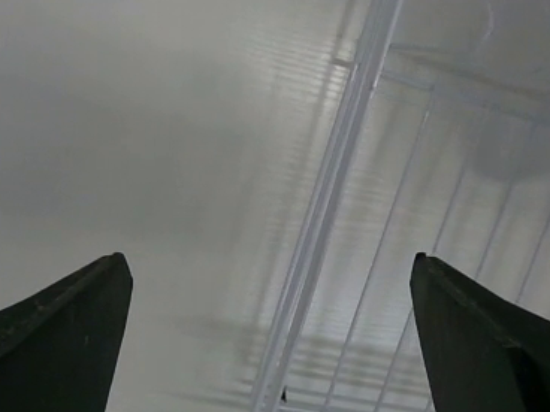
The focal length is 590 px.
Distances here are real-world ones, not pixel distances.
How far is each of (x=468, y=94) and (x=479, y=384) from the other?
0.821 feet

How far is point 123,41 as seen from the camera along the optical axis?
11.39 inches

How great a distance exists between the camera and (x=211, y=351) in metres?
0.339

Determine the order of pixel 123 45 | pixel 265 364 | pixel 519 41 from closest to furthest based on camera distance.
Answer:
1. pixel 123 45
2. pixel 519 41
3. pixel 265 364

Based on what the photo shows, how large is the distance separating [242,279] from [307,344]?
0.057m

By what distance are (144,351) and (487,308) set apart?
26.5cm

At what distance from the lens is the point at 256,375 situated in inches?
13.64

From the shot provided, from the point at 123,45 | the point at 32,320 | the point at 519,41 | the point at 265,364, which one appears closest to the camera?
the point at 32,320

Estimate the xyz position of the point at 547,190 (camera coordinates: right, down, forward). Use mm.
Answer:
(161, -9, 339)

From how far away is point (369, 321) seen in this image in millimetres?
347

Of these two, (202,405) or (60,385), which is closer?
(60,385)

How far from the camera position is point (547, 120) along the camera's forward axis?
0.327m

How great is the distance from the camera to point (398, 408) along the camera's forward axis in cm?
36.3

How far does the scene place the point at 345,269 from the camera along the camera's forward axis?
0.336 meters

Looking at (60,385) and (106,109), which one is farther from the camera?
(106,109)

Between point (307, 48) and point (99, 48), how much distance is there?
104 millimetres

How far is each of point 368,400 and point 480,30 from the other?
227 mm

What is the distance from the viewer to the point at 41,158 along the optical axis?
30.0 cm

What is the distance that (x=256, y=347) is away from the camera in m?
0.342

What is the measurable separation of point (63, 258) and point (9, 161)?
0.188 ft

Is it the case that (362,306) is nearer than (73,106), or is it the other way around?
(73,106)

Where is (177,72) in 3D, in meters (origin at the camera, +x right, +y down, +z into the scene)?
(-0.049, -0.068, 0.296)

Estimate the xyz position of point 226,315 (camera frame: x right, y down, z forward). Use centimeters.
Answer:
(-2.7, 6.2, 33.5)
